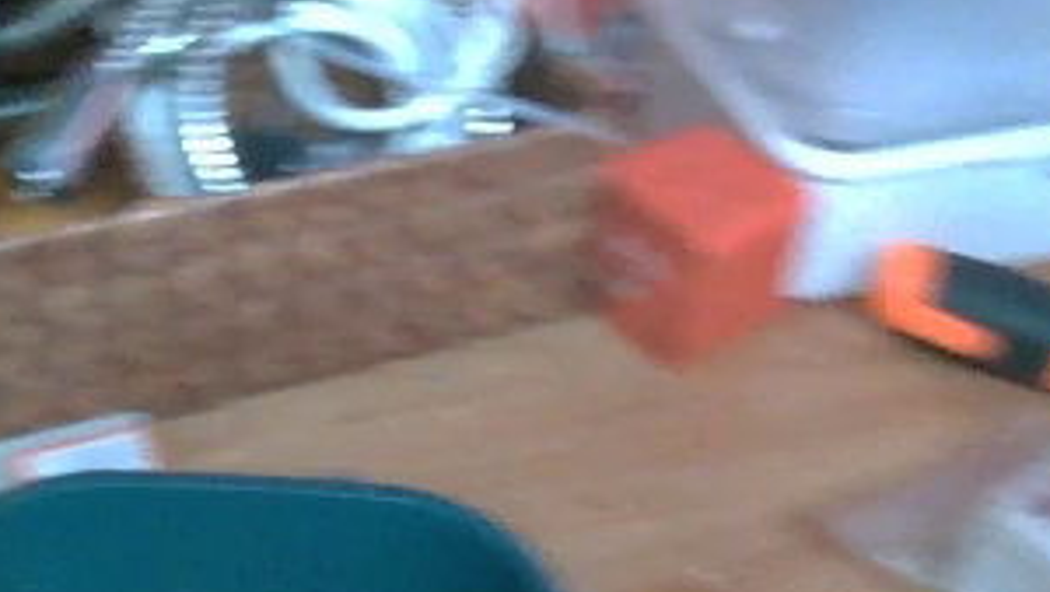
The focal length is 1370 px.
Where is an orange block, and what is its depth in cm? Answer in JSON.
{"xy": [698, 215], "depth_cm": 46.6}
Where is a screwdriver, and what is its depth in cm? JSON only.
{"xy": [971, 310], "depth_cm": 48.8}
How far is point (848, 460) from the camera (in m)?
0.468
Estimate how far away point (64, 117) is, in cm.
40.7
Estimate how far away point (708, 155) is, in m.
0.493
